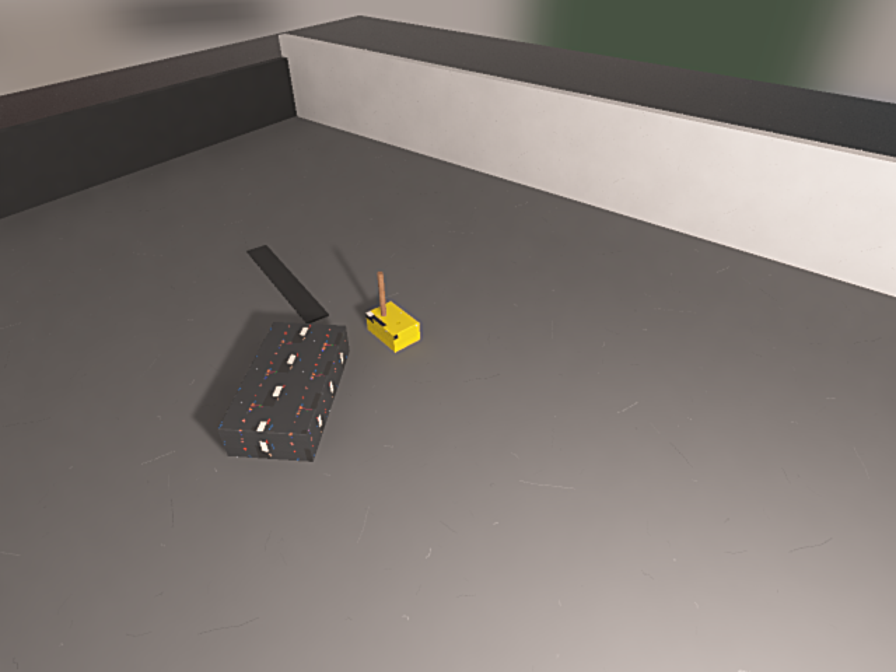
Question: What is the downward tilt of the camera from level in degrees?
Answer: 40 degrees.

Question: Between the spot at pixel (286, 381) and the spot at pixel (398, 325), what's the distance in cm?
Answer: 16.6 centimetres.

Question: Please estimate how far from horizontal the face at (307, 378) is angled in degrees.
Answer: 0 degrees.

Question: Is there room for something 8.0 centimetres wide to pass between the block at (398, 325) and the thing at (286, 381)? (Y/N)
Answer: N.

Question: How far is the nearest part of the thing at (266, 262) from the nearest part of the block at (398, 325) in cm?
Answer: 6.4 centimetres.

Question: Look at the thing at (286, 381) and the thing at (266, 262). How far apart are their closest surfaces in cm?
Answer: 5.1 centimetres.

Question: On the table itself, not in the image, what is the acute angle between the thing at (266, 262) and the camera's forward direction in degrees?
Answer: 36 degrees.

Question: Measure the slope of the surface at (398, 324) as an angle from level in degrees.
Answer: 2 degrees.

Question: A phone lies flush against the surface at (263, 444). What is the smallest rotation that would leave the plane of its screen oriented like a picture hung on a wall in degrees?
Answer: 0 degrees.

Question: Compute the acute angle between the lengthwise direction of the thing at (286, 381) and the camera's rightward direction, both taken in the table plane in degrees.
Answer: 85 degrees.

